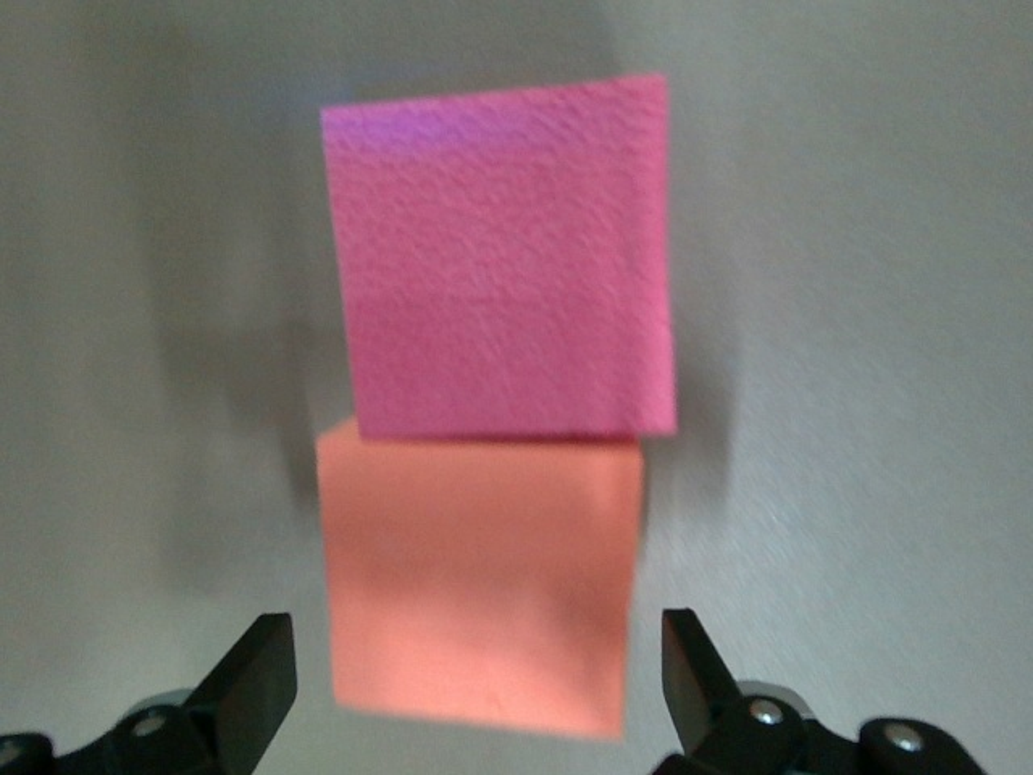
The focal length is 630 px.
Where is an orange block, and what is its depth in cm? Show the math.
Pixel: (478, 582)
Edges: (327, 565), (631, 593)
Size in the image = √((631 − 327)² + (593 − 565)²) = 305 px
Physical size ≈ 6.6 cm
Distance from the camera = focal length × physical size / size in the image = 630 × 6.6 / 305 = 13.6 cm
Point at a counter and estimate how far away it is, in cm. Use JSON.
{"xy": [840, 323], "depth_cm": 15.8}
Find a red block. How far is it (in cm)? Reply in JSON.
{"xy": [502, 260], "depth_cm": 11.2}
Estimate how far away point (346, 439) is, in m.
0.129
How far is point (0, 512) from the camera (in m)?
0.202
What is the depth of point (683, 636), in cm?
13.2
